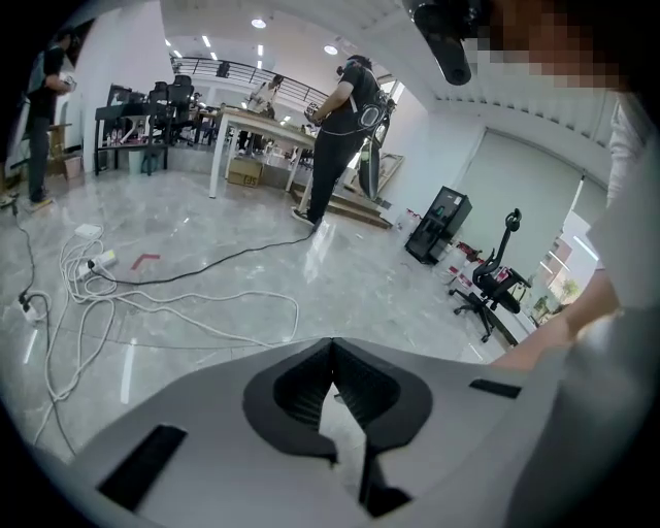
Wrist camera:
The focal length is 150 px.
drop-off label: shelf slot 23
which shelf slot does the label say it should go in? it should go in shelf slot 23.
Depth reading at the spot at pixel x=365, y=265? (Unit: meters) I'd say 1.26 meters.
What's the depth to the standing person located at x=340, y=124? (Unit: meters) Roughly 0.91 meters from the viewpoint.
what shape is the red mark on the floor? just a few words a bent, l-like shape
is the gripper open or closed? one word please closed
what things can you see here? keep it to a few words people, a table, chairs, cables, a black cabinet
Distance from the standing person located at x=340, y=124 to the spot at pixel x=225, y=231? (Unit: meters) Best guess: 1.10 meters.
